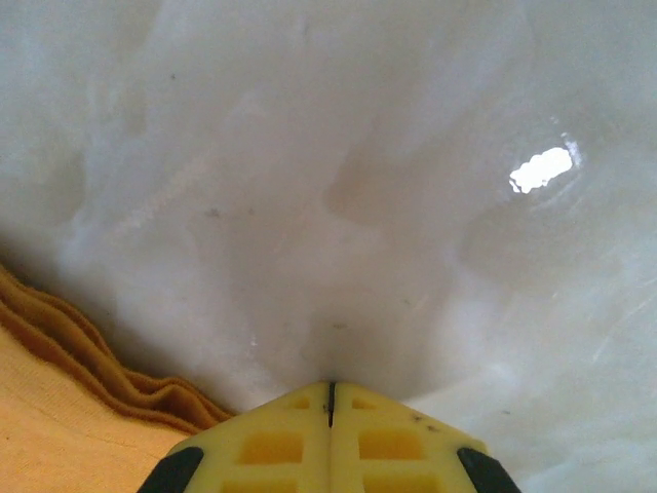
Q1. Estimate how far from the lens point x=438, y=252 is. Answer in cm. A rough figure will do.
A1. 7

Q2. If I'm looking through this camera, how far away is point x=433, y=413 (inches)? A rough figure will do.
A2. 4

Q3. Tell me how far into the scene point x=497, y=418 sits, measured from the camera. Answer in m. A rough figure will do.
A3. 0.09

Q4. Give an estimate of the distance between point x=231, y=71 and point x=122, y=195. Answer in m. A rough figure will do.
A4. 0.03

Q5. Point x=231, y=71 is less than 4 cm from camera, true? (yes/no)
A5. No.

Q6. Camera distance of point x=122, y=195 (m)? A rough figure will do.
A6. 0.07

